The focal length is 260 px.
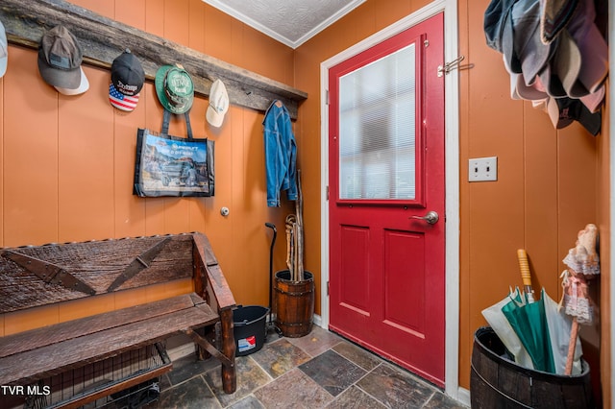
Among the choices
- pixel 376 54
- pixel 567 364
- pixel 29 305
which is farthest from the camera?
pixel 376 54

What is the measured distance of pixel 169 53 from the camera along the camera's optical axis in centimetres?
165

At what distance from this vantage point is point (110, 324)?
1345 mm

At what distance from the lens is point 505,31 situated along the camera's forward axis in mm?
759

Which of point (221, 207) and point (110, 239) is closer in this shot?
point (110, 239)

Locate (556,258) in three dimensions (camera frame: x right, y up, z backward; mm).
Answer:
(1134, -247, -1160)

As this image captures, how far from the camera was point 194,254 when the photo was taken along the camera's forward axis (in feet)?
5.84

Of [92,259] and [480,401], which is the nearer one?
[480,401]

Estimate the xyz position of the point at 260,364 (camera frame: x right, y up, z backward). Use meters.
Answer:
(-0.32, -1.09, -1.74)

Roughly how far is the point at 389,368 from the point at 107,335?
5.43 ft

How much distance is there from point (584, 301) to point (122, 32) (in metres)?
2.51

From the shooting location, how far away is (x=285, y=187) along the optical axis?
2.18m

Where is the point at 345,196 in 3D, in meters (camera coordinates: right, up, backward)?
(0.31, 0.07, -2.05)

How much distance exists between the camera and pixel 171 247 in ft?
5.58

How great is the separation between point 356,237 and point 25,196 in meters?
1.96

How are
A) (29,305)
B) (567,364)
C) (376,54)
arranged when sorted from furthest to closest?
(376,54) → (29,305) → (567,364)

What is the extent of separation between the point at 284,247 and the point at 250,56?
171cm

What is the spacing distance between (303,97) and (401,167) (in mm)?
1172

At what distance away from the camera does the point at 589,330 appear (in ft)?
3.39

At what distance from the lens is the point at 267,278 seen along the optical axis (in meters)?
2.30

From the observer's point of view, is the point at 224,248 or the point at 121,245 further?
the point at 224,248

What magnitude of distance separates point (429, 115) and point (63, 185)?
213 centimetres

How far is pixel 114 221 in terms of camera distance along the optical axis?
1.55 meters
